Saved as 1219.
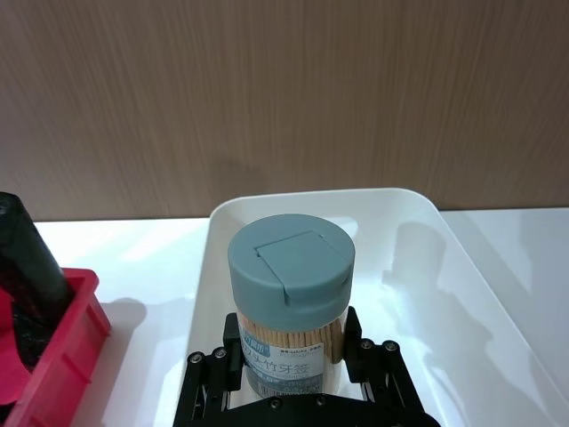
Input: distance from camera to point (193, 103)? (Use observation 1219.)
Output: 38.6 centimeters
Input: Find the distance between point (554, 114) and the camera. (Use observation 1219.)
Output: 38.7 centimeters
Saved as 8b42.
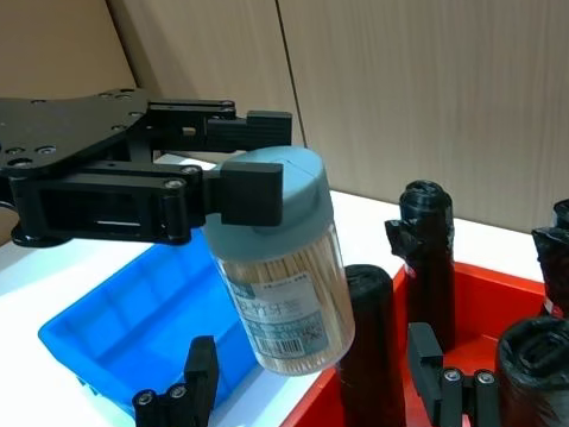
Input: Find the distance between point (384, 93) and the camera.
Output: 56.5 centimeters
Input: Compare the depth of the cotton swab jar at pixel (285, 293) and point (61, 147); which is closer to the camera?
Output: Point (61, 147)
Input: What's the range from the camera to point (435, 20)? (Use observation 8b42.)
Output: 47.7 centimeters
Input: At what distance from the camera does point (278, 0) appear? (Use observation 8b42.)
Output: 59.4 centimeters
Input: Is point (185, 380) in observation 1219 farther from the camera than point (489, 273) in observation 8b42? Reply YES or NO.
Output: NO
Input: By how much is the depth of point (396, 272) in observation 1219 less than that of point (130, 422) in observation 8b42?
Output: 7.6 centimeters
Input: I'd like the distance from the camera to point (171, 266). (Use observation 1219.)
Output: 42.0 centimeters
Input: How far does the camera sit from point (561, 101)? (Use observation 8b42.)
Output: 43.8 centimeters
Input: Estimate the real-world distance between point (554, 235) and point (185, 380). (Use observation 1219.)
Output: 47.7 centimeters
